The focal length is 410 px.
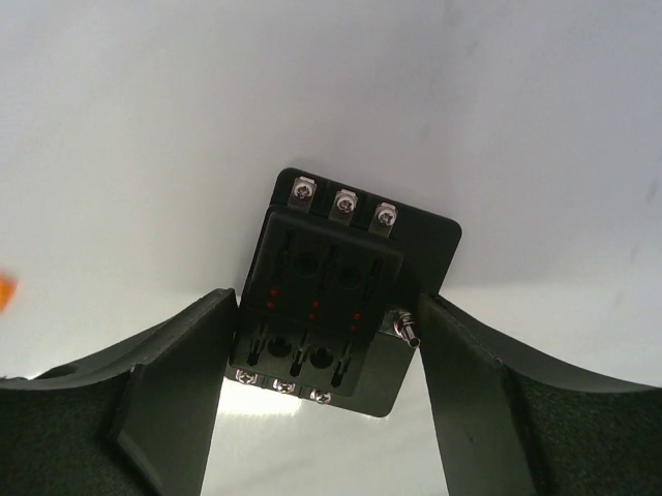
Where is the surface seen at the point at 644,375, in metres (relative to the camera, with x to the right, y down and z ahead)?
(0.137, 0.055, 0.176)

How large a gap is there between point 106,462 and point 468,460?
75 mm

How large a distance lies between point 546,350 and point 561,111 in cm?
9.6

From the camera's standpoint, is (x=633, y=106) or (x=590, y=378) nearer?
(x=590, y=378)

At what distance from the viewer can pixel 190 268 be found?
0.501ft

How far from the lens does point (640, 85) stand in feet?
0.475

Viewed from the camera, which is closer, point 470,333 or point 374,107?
point 470,333

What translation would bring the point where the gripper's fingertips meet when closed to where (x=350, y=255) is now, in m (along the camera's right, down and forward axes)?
(0.011, -0.016, -0.013)

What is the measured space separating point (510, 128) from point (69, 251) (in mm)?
167

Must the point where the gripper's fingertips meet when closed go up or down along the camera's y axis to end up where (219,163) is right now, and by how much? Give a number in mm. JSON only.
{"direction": "up", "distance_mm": 49}

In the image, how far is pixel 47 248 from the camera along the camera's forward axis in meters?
0.148

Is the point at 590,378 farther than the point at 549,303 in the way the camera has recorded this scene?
No

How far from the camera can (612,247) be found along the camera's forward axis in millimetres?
160

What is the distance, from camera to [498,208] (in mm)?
153

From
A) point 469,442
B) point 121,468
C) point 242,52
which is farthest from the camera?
point 242,52

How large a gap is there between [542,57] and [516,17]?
0.016 metres

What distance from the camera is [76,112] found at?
13.6 centimetres

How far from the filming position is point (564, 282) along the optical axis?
0.534 feet

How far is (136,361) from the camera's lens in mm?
80

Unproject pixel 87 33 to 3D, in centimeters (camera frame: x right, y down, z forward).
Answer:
(-8.0, -7.1, 13.0)

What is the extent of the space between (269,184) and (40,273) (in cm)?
9.2

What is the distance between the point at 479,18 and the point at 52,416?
0.156 meters

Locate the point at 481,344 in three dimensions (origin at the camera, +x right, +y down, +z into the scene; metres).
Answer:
(0.034, 0.021, 0.092)

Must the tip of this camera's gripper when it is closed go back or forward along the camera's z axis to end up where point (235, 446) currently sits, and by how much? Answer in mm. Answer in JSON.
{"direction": "forward", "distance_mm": 25}

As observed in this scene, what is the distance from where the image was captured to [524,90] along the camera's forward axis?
0.469 feet

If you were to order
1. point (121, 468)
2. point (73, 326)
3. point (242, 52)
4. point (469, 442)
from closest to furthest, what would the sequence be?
point (121, 468) → point (469, 442) → point (242, 52) → point (73, 326)

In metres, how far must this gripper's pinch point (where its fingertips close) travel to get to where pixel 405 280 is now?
0.033
